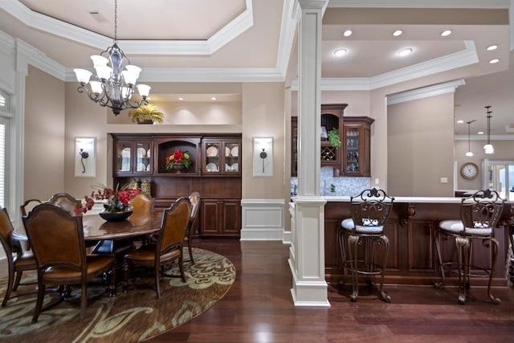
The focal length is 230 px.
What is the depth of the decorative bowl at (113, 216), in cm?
281.1
